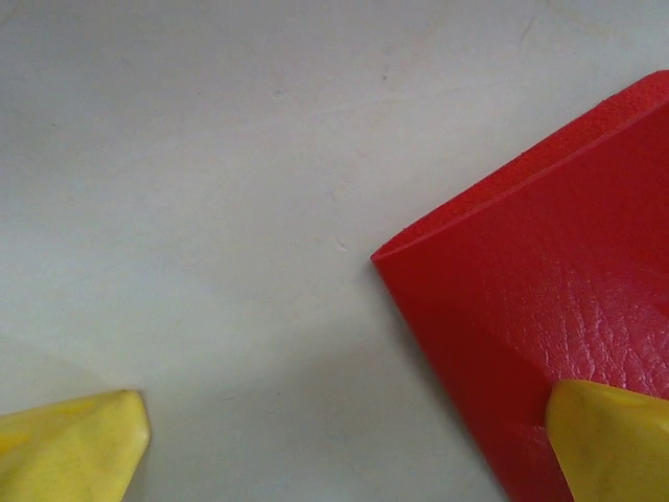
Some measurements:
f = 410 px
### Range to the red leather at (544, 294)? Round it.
~9 centimeters

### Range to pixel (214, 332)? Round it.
~9 centimeters

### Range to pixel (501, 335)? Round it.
~9 centimeters

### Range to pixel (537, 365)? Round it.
~9 centimeters

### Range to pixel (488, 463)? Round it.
~10 centimeters

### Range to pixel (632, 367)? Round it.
~9 centimeters

